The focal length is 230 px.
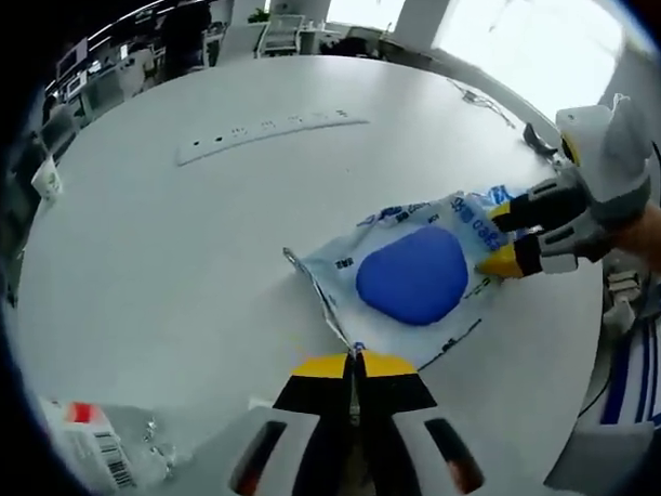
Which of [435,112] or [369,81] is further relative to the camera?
[369,81]

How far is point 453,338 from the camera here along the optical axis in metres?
0.15

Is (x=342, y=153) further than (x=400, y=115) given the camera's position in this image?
No

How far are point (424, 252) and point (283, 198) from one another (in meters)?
0.14

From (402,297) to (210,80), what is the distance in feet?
2.15

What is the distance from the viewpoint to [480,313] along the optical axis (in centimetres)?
16.0

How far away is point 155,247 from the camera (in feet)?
0.55

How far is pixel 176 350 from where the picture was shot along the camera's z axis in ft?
0.42

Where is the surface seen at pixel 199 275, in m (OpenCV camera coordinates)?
(-0.105, 0.021, 0.162)

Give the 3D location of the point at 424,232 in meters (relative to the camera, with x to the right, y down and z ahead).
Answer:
(0.087, -0.015, 0.199)

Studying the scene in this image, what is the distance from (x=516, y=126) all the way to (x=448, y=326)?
1.23 metres

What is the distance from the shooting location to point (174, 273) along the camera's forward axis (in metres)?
0.16

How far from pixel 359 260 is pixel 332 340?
2.58 inches

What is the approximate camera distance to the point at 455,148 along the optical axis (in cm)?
34.5

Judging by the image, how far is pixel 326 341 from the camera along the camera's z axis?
5.88 inches

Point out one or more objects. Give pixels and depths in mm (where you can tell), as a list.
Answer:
- white power strip (256, 134): 272 mm
- wipes pack (412, 276): 171 mm
- barcode label (98, 455)
- round white table (196, 249): 173 mm

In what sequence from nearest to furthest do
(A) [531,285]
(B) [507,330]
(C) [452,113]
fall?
(B) [507,330] → (A) [531,285] → (C) [452,113]

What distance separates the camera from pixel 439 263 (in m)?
0.18
